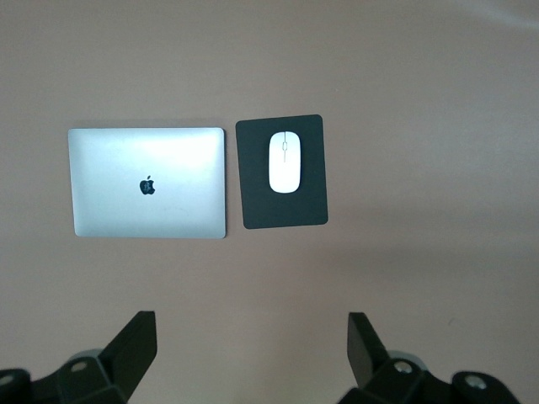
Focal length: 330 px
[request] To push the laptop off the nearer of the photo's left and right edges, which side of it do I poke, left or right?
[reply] right
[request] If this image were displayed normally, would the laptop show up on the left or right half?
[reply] left
